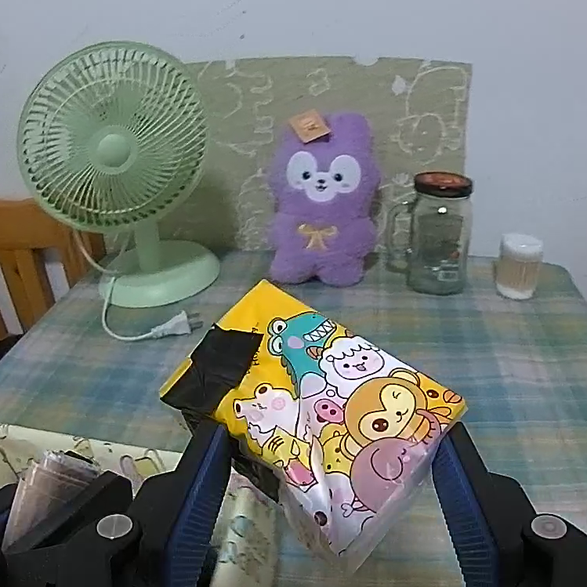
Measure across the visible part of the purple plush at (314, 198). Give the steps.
Actual span ≈ 12.3 cm
Endpoints: (276, 198), (371, 199)
Span in the image = √((371 - 276)² + (199 - 198)²) = 95 px
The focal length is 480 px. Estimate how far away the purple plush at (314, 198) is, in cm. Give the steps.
Distance = focal length · actual span / span in the image = 480 · 12.3 / 95 = 62.1 cm
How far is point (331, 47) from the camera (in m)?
0.577
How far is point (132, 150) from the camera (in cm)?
45.6
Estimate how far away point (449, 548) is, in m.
0.301
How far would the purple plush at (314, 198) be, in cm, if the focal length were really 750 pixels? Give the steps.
Distance = focal length · actual span / span in the image = 750 · 12.3 / 95 = 97.1 cm
